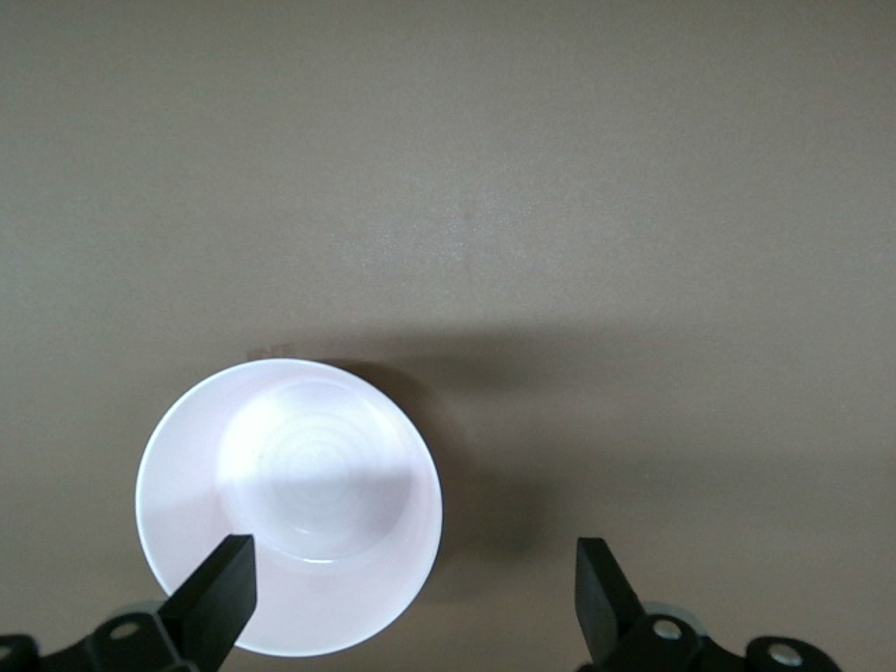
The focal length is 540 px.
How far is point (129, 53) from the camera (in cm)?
23.9
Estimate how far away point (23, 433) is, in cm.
25.5
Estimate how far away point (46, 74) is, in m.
0.241
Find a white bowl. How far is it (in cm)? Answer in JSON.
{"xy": [290, 454], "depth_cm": 25.2}
